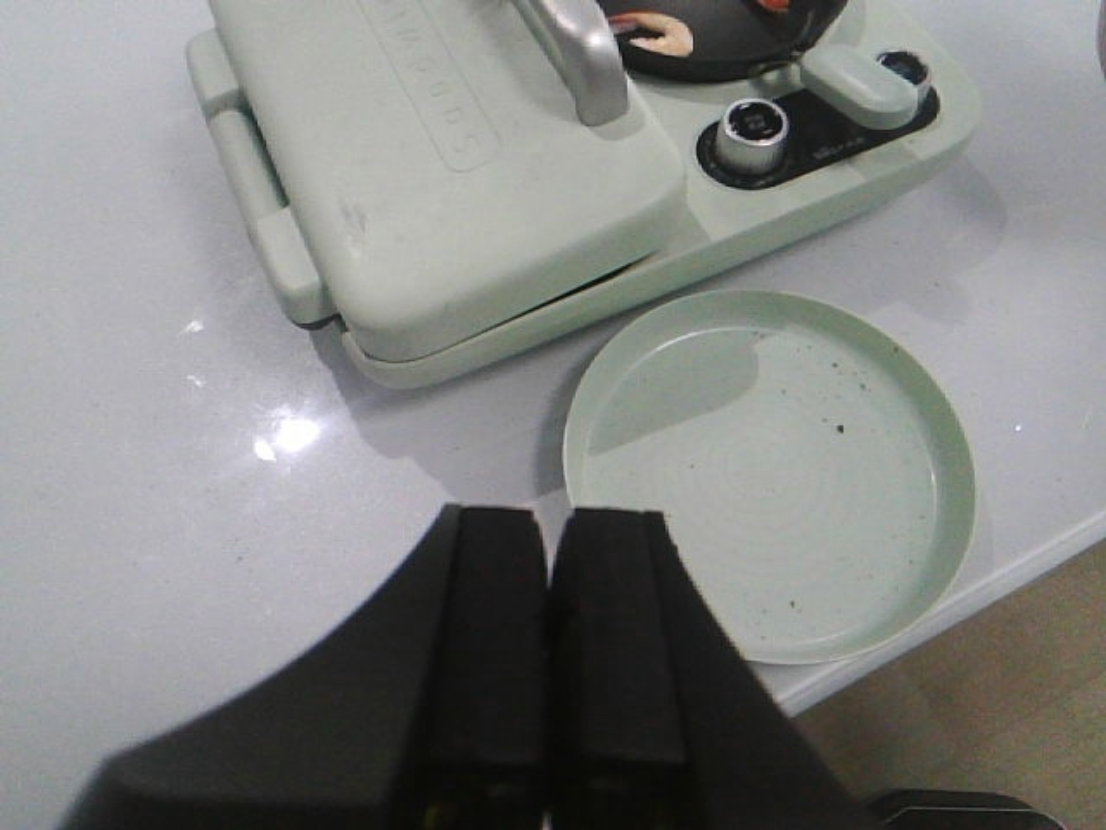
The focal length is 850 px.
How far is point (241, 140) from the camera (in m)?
0.417
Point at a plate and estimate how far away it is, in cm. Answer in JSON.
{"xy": [800, 457], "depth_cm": 40.4}
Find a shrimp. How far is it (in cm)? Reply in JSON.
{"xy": [669, 38], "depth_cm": 47.2}
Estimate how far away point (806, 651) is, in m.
0.356
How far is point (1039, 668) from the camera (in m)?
1.098
